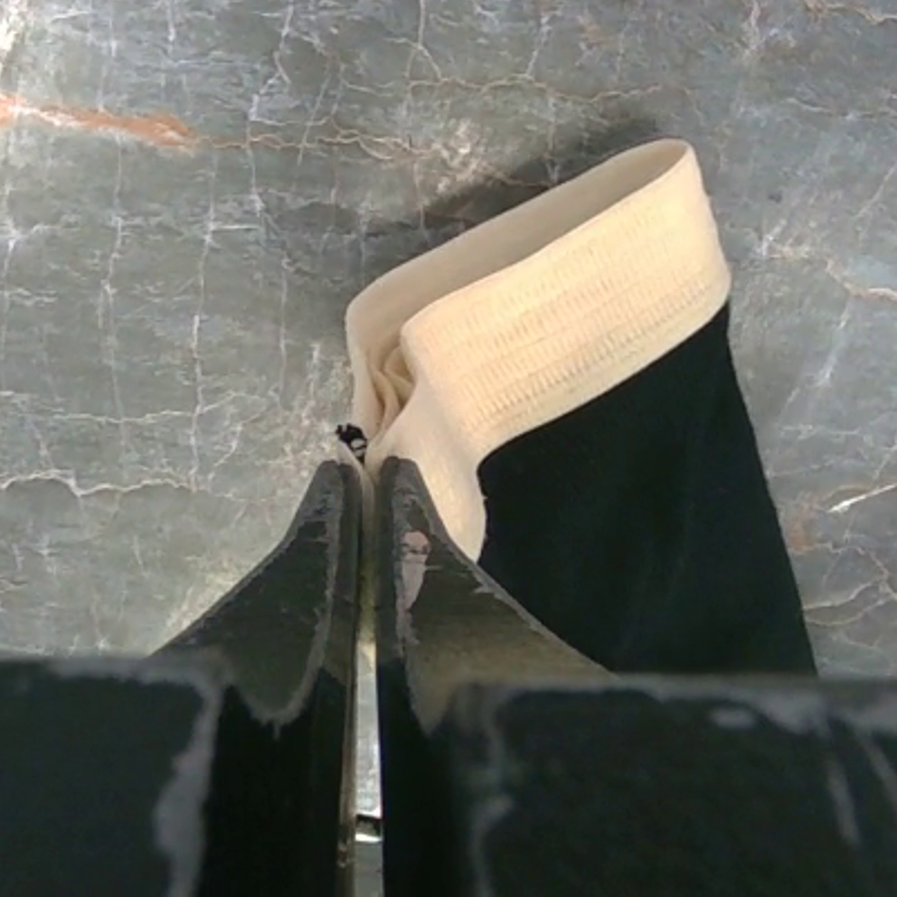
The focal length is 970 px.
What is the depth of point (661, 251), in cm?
19.0
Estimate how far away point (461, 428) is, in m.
0.182
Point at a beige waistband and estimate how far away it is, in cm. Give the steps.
Location: (502, 327)
Opposite edges: (456, 239), (607, 388)
Size in the image = √((607 - 456)² + (388 - 239)²) = 212 px
Real size ≈ 4.2 cm
Depth = focal length × real size / size in the image = 970 × 4.2 / 212 = 19.2 cm
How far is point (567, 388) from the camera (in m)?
0.191
